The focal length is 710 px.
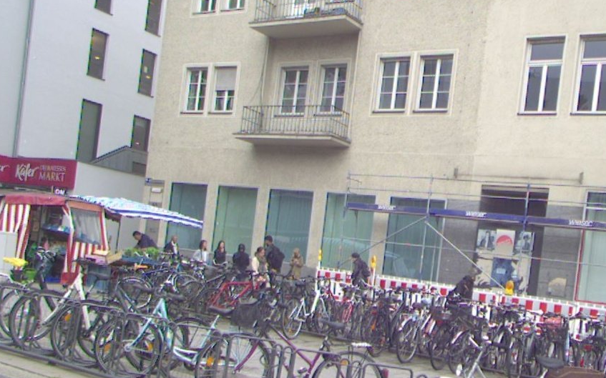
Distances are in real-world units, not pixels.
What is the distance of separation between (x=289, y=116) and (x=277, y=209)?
330 centimetres

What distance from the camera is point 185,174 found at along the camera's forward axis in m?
29.3

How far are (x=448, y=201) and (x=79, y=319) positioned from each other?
15751 mm

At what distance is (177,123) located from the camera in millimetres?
30065

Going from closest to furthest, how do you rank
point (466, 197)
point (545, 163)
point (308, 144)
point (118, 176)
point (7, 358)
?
point (7, 358) < point (545, 163) < point (466, 197) < point (308, 144) < point (118, 176)

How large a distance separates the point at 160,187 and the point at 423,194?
1230cm

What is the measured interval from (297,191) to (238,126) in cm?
378

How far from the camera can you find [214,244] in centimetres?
2788

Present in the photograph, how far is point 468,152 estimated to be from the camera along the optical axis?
21.7 metres

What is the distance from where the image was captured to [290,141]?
2556 cm

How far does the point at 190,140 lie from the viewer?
29.5m

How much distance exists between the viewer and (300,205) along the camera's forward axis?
2596 centimetres

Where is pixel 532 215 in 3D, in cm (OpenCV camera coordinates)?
(745, 77, 2230)

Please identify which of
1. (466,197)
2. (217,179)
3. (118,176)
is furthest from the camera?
(118,176)

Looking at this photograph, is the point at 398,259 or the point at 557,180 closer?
the point at 557,180

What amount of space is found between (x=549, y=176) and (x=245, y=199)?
23.2m

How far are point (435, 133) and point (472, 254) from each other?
402 cm

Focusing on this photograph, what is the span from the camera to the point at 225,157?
28.2 meters

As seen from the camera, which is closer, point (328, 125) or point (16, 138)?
point (328, 125)

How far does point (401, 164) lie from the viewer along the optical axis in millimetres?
23145

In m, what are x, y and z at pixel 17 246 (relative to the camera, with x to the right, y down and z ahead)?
(-6.80, 1.41, 18.13)

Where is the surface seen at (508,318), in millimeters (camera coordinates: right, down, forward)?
(3346, 2013, 11082)

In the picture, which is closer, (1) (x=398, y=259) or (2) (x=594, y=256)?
(2) (x=594, y=256)
